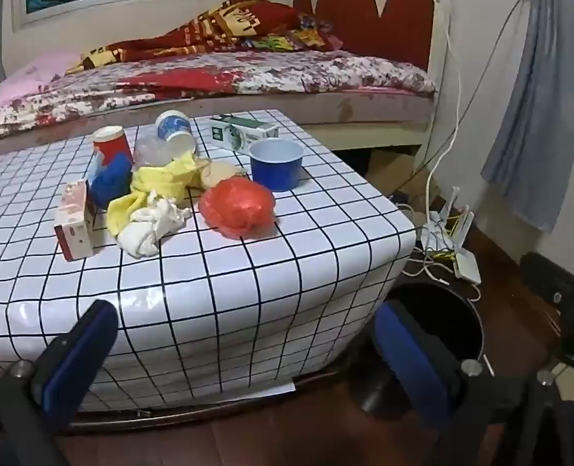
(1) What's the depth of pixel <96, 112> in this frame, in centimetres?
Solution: The depth is 62.6 cm.
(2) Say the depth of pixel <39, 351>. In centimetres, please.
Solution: It's about 22.7 cm away.
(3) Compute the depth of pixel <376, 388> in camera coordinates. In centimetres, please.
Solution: Close to 56.0 cm.
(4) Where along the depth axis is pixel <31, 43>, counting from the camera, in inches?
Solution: The depth is 49.5 in.
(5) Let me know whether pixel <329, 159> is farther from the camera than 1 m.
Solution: no
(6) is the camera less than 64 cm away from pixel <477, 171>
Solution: no
